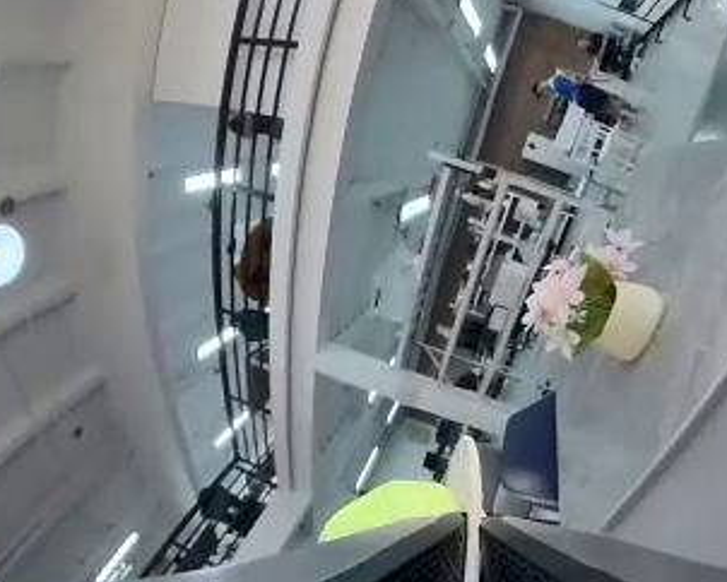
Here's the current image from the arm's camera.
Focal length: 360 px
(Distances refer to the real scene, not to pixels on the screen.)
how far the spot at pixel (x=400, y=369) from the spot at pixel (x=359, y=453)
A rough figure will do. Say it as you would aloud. two hundred eighty-seven centimetres
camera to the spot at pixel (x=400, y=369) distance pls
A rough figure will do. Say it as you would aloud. three hundred forty-six centimetres
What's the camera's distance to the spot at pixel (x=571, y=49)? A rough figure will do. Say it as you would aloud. four hundred eighty-six centimetres
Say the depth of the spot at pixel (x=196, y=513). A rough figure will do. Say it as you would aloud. four hundred fifty-four centimetres
